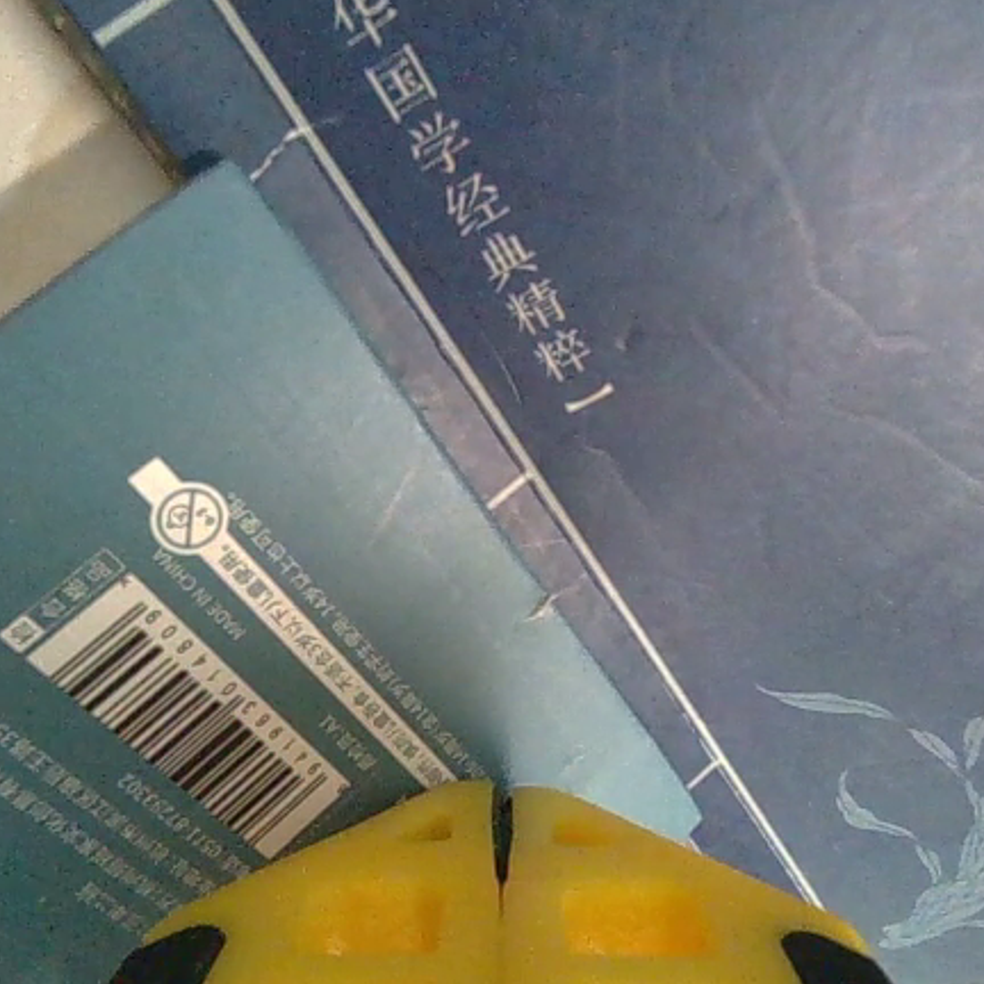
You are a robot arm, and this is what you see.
how to center the jaws on the teal book near (x=121, y=638)? left or right, up or down, how much
Use centimeters.
3.0 cm left, 3.2 cm up
